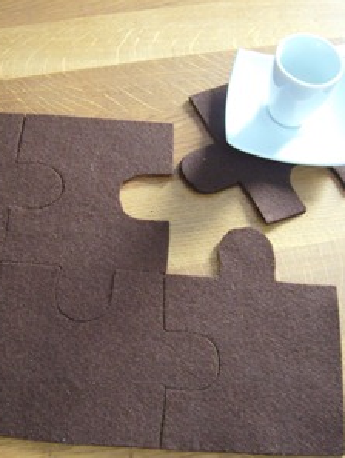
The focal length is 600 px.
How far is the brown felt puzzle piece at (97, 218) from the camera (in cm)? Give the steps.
Edge pixels: (87, 118), (87, 320)
Real size ≈ 18.2 cm
Apparent size = 320 − 118 = 202 px
Distance from the camera = focal length × real size ÷ apparent size = 600 × 18.2 ÷ 202 = 54.1 cm
